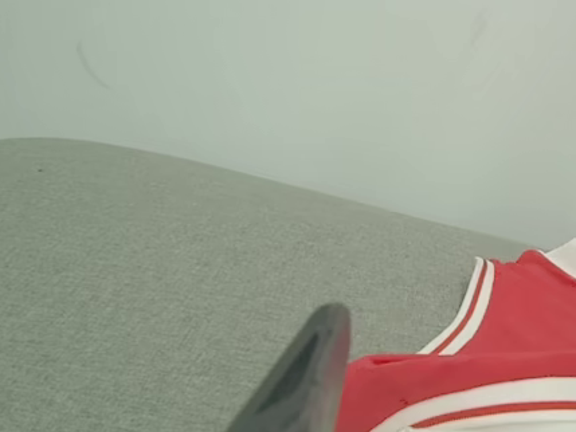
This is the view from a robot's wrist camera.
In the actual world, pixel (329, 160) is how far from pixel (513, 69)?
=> 185mm
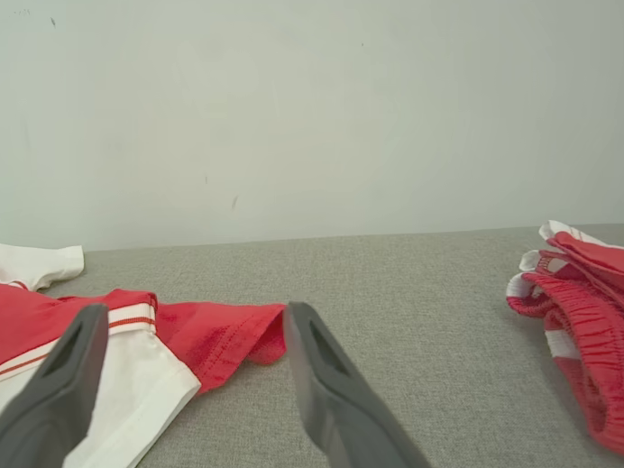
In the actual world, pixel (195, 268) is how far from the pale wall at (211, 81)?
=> 238mm
